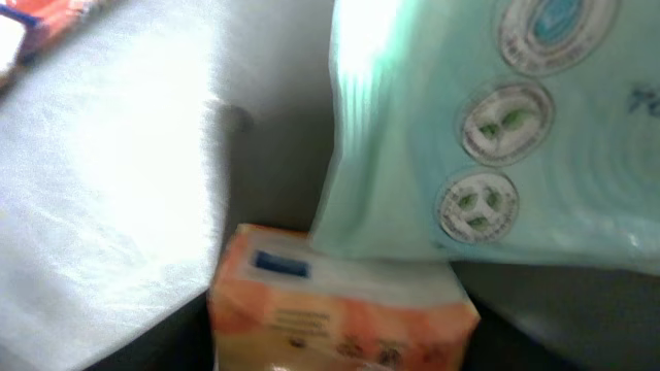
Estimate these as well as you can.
distance from camera to the spot at pixel (595, 312)? [cm] Answer: 9.8 cm
distance from camera to the spot at pixel (8, 132)? [cm] Answer: 7.3 cm
distance from camera to the spot at pixel (61, 281)? [cm] Answer: 9.2 cm
